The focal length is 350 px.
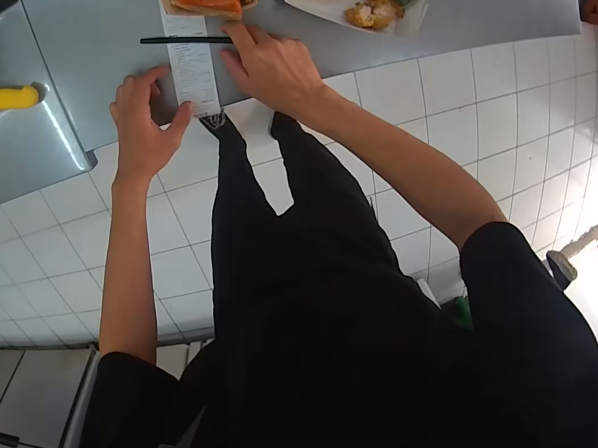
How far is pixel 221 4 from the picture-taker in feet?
1.099

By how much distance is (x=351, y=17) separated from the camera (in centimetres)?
37.9

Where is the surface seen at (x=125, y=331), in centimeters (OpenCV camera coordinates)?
(-20.9, 14.1, 38.5)

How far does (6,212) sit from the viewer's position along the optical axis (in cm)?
131.6

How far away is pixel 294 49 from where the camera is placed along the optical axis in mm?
369

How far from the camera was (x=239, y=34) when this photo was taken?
0.357 metres

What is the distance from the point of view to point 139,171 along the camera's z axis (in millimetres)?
391

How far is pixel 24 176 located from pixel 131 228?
0.262 m

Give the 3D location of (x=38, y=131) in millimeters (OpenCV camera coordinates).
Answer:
(-390, -139, 409)

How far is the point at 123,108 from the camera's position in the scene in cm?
39.4

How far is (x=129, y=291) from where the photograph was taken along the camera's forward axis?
39.6 cm

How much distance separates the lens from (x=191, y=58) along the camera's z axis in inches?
16.21

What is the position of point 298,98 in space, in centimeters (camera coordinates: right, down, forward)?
(0.3, -14.3, 38.3)
